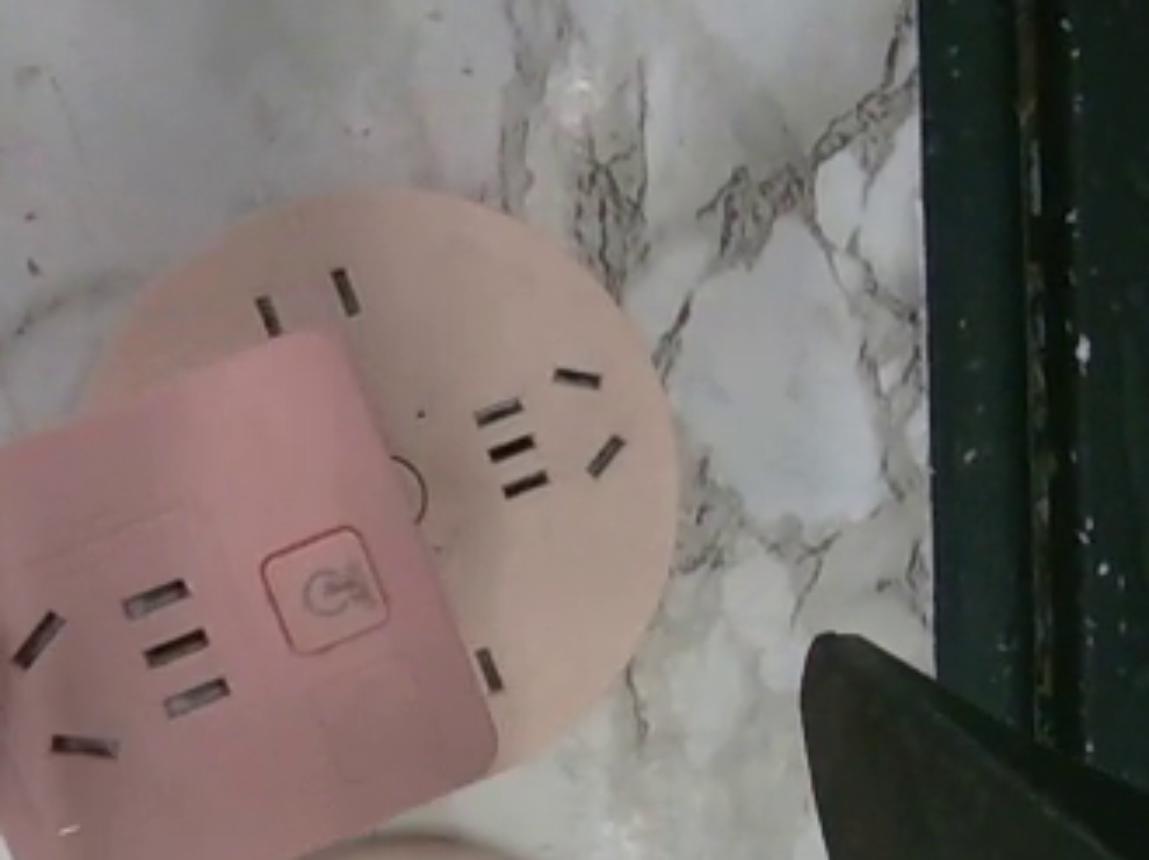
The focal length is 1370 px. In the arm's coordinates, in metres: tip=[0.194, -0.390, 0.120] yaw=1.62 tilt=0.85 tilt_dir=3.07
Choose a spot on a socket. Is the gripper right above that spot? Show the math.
Socket: pixel (241, 618)
Spot straight below the gripper: (384, 644)
Gap right in the image ≈ -0.017 m
Gap up in the image ≈ 0.004 m
Image right, in the arm's axes = (cos(yaw), sin(yaw)) = (cos(1.62), sin(1.62)) = (-0.049, 0.999)
Image up, in the arm's axes = (-sin(yaw), cos(yaw)) = (-0.999, -0.049)
Move = gap right × image right + gap up × image up = -0.017 × (-0.049, 0.999) + 0.004 × (-0.999, -0.049) = (-0.003, -0.017) m
Target = tip + move = (0.194, -0.390) + (-0.003, -0.017) = (0.191, -0.407) m
Distance to move = √((-0.003)² + (-0.017)²) = 0.017 m
Lined up (within 0.02 m)? 0.017 < 0.02, so yes
